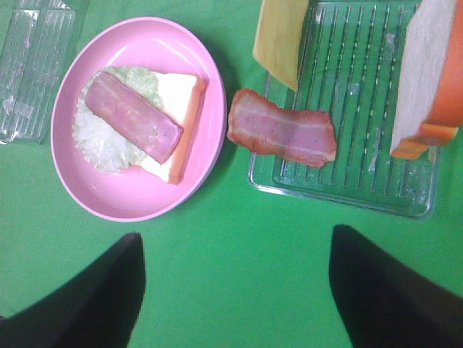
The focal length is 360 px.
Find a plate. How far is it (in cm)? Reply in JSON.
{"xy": [156, 43], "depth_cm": 40.0}
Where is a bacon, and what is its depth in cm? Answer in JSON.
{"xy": [262, 127], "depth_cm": 29.6}
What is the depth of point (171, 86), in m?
0.369
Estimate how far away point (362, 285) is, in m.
0.095
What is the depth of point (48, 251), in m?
0.426
